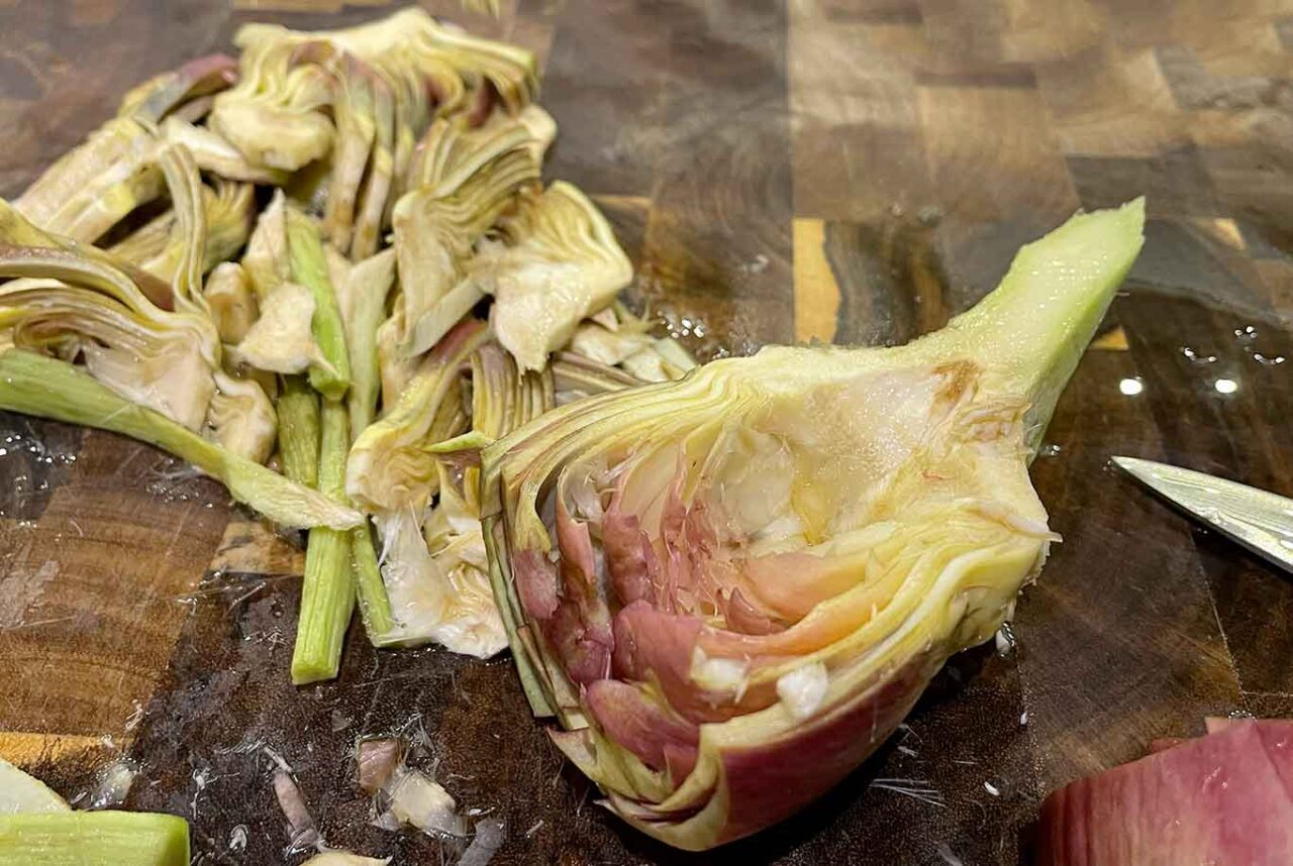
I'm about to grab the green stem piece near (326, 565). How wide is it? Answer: 0.3 inches.
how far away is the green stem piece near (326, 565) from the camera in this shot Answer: 11.5 inches.
